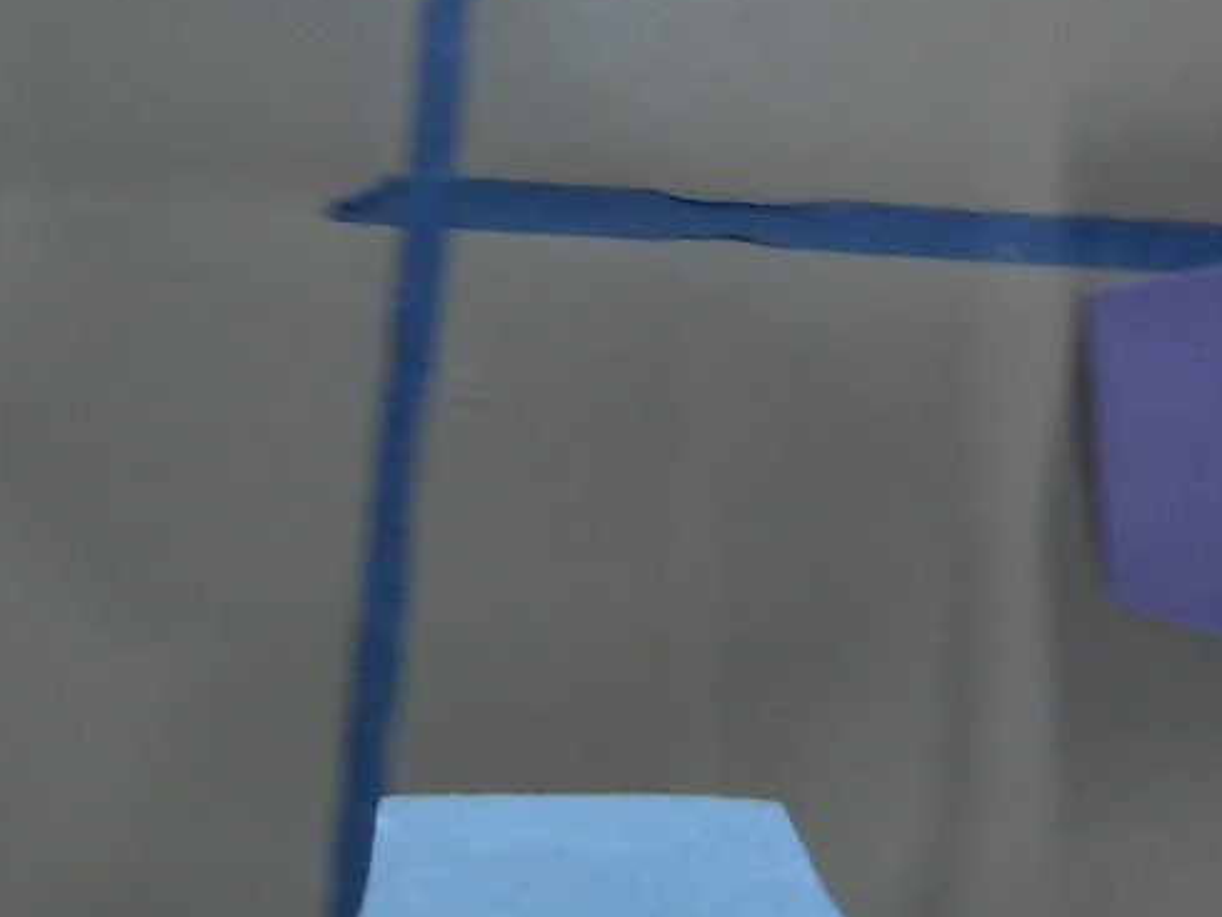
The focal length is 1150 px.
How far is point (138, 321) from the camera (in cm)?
22.4
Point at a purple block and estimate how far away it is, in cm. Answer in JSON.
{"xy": [1165, 498], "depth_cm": 19.8}
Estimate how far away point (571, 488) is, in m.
0.222
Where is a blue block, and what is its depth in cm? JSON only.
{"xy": [478, 875], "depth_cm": 13.9}
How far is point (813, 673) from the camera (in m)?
0.221
